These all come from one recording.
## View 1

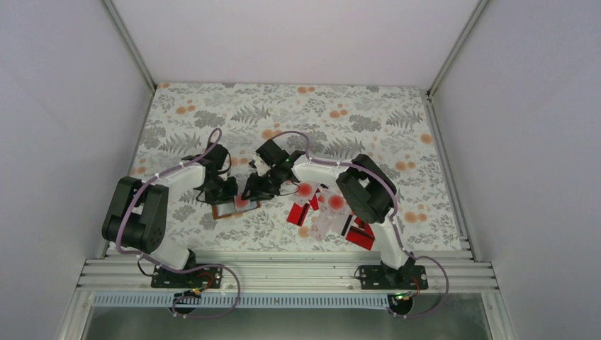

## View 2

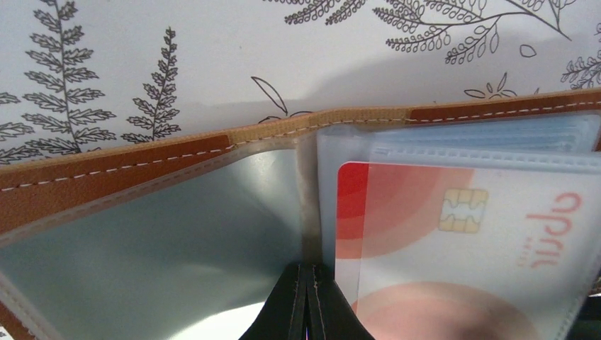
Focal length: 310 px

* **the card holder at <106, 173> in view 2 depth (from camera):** 68 mm
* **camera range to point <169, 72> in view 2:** 65 mm
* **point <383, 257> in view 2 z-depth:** 77 mm
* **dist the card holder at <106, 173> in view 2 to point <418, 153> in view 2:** 69 mm
